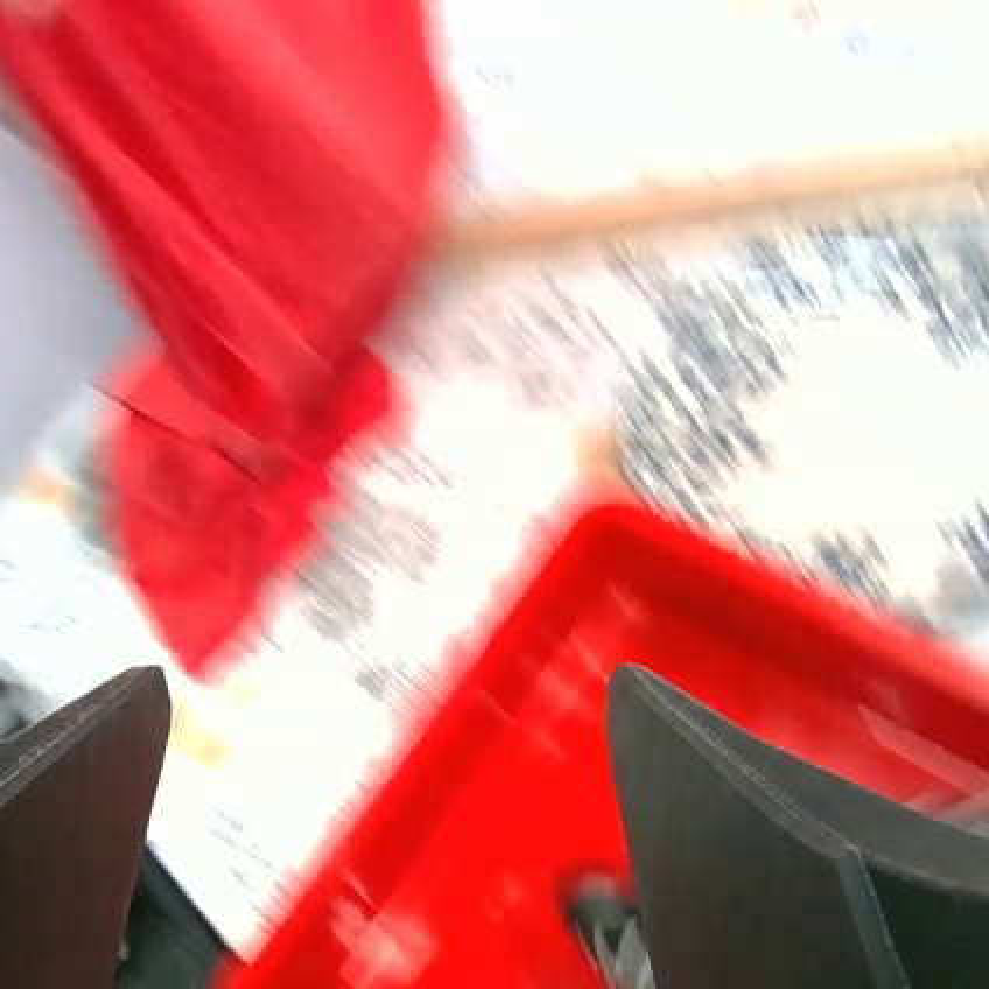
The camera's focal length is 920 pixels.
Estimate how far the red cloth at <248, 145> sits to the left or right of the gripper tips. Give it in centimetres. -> 6.4 centimetres to the left
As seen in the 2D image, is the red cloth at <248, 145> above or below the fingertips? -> above
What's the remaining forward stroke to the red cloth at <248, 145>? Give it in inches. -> 12.6 inches
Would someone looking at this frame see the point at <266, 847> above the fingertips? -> no
